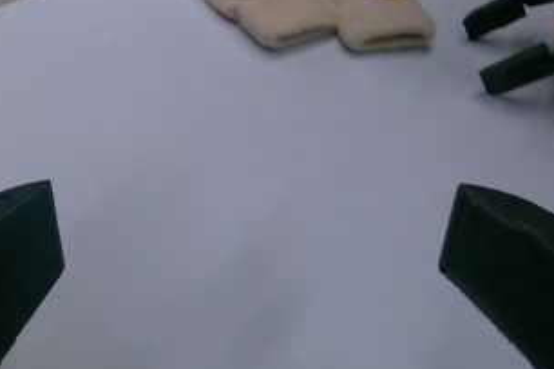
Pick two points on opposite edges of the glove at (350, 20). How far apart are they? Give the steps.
True size ≈ 15.9 cm
Opposite edges: (236, 20), (431, 20)
Size in the image = 431 - 236 = 195 px
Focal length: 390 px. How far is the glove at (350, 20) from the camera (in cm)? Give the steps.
Distance = focal length · true size / size in the image = 390 · 15.9 / 195 = 31.8 cm
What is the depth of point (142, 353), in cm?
18.2
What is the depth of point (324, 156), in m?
0.257
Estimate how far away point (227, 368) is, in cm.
17.8
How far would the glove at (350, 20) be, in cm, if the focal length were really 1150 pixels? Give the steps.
Distance = focal length · true size / size in the image = 1150 · 15.9 / 195 = 93.8 cm
